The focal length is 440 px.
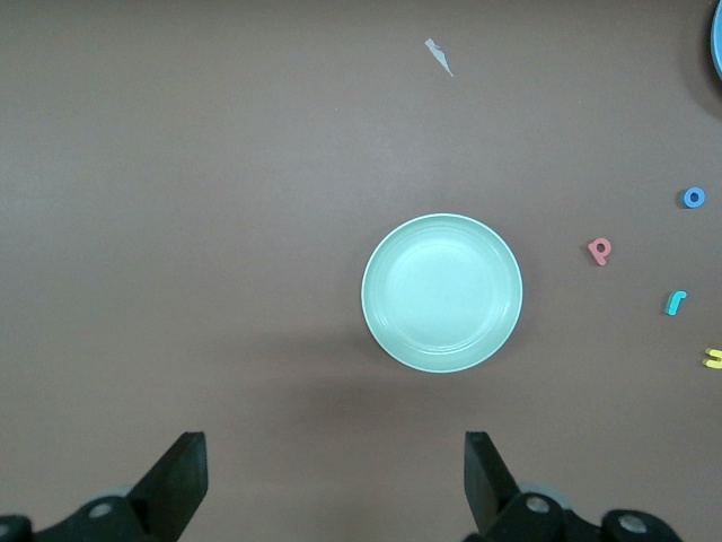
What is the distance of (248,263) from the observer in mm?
569

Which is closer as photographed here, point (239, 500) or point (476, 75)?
point (476, 75)

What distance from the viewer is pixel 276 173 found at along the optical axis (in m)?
0.56

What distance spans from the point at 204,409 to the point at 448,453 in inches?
13.08

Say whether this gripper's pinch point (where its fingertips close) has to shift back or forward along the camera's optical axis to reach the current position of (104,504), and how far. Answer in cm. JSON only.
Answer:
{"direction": "back", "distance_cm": 6.0}

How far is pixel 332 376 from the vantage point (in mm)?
577

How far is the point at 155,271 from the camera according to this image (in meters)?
0.57

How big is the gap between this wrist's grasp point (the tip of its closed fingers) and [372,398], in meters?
0.43

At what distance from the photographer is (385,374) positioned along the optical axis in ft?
1.89

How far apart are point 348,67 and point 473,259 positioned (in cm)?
28.6

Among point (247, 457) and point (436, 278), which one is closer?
point (436, 278)

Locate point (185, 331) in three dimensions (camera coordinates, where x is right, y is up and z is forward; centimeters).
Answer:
(-23.8, -7.4, 58.0)

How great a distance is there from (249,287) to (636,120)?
531 millimetres

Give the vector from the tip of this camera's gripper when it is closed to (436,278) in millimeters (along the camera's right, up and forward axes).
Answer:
(101, 59, 391)

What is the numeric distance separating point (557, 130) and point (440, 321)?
27.9 cm

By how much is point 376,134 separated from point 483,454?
0.48 metres

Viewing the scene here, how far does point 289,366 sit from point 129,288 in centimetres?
23.7

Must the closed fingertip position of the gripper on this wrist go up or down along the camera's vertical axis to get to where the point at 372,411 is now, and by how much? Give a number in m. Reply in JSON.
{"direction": "down", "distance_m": 0.117}

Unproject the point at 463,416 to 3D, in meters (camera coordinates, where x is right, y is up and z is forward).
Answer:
(0.130, -0.185, 0.576)

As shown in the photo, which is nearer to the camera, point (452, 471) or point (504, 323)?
point (504, 323)

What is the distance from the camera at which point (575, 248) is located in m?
0.55

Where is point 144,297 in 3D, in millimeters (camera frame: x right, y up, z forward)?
(-292, -29, 578)

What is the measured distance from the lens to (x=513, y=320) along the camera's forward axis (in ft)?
1.76

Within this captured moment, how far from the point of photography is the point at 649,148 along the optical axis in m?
0.54

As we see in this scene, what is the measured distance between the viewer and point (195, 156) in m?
0.56
